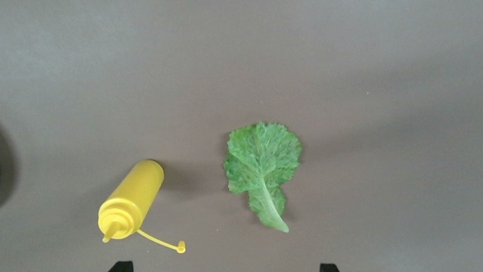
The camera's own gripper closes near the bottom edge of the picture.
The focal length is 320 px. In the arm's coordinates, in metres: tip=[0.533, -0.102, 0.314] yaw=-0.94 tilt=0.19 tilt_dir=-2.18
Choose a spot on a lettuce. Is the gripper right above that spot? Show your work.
Lettuce: pixel (264, 165)
Going straight down, the gripper lands at: (226, 132)
Error right in the image ≈ 0.054 m
Error up in the image ≈ -0.045 m
Image right, in the arm's axes = (cos(yaw), sin(yaw)) = (cos(-0.94), sin(-0.94)) = (0.590, -0.808)
Image up, in the arm's axes = (-sin(yaw), cos(yaw)) = (0.808, 0.590)
Move = error right · image right + error up · image up = 0.054 · (0.590, -0.808) + (-0.045) · (0.808, 0.590) = (-0.005, -0.070) m
Target = tip + move = (0.533, -0.102) + (-0.005, -0.070) = (0.528, -0.172) m
Length of the move = √((-0.005)² + (-0.070)²) = 0.070 m
Lined up (within 0.02 m)? 0.070 ≥ 0.02, so no
